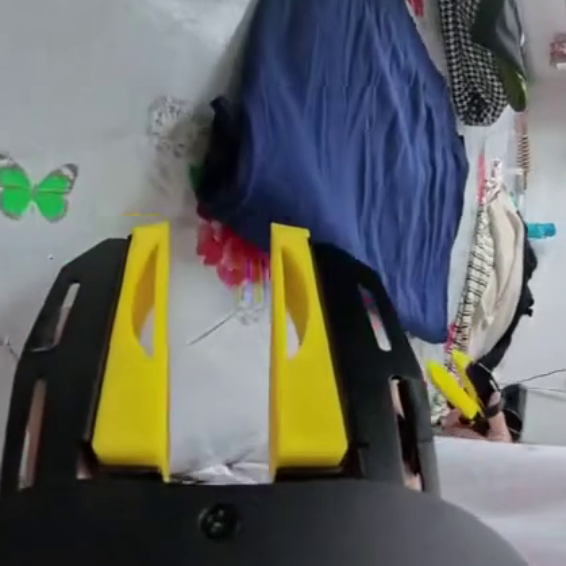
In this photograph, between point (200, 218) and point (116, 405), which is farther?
point (200, 218)

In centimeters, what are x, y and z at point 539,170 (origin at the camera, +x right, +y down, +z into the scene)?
(163.7, -63.3, 204.9)

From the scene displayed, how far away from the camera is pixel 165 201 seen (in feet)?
0.670

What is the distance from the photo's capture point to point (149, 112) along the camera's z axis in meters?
0.183

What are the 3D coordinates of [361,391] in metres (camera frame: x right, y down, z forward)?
(0.017, 0.023, 0.079)

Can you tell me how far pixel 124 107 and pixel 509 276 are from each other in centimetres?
128.5

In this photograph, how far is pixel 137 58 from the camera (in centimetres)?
16.9

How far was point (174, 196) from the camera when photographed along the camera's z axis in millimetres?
209

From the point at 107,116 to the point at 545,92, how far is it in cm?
282.5

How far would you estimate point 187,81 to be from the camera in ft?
0.649

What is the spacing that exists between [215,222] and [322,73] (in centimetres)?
15.4

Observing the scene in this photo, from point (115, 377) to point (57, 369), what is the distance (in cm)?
1.3

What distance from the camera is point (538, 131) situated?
6.733 ft

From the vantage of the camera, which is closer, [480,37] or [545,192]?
[480,37]

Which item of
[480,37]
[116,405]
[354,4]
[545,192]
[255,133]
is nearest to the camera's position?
[116,405]

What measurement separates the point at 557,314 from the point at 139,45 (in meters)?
2.413

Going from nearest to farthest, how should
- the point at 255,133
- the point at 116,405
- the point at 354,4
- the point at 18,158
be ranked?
the point at 116,405, the point at 18,158, the point at 255,133, the point at 354,4

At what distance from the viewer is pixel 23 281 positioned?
5.73 inches

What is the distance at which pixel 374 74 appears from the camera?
0.342m

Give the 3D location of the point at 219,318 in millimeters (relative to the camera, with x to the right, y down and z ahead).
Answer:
(-42, 24, 254)

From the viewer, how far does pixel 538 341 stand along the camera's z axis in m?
1.947

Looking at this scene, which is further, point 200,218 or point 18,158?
point 200,218

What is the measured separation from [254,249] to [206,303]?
5.4 cm
